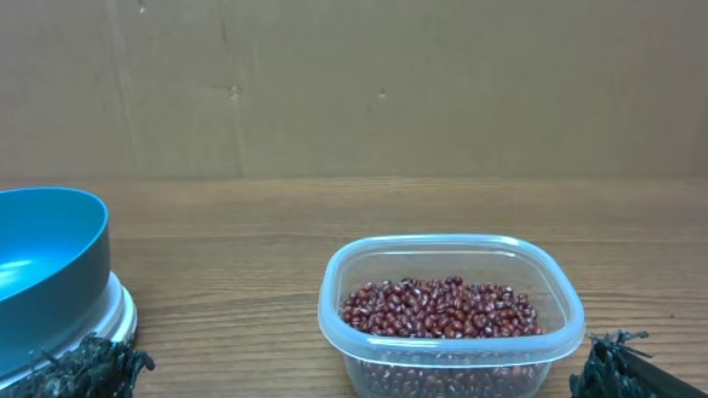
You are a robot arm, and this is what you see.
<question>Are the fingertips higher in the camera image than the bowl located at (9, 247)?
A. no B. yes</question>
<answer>A.</answer>
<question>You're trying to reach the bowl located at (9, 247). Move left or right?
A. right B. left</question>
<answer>B.</answer>
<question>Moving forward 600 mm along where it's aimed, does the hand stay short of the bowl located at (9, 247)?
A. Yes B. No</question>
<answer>B.</answer>
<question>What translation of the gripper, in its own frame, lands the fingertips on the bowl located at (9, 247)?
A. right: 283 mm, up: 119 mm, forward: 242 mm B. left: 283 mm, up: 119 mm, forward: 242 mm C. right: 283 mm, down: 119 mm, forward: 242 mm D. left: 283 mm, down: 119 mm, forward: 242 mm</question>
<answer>D.</answer>
